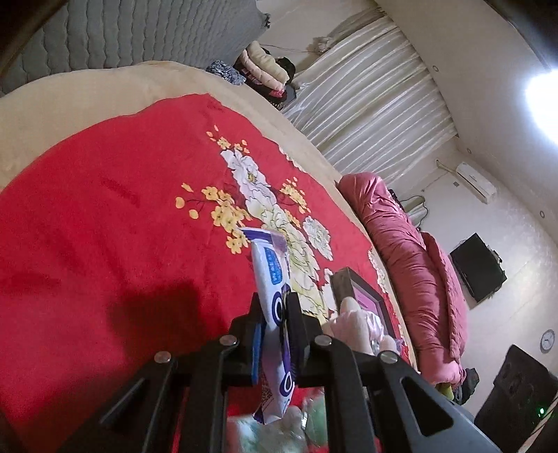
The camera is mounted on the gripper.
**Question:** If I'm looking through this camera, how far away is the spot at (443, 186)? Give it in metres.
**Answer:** ~2.644 m

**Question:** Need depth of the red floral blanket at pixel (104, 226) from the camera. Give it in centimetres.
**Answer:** ~13.0 cm

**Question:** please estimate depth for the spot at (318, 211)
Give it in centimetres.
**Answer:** ~58.7 cm

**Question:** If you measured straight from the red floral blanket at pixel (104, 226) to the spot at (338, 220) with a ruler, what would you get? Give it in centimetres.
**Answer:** ~65.3 cm

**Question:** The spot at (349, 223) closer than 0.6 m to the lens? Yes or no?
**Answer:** No

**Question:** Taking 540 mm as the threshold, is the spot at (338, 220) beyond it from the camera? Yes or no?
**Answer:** Yes

